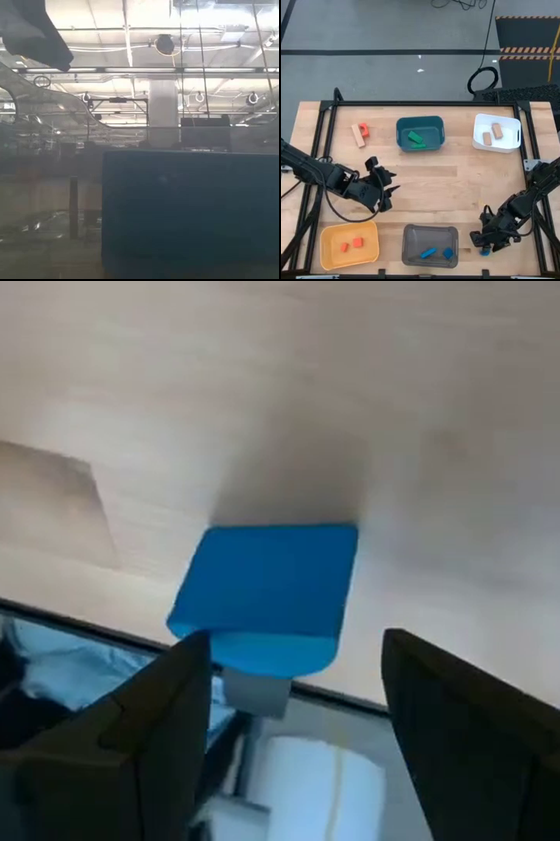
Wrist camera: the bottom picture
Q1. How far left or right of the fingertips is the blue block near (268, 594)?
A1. 0.6 cm to the left

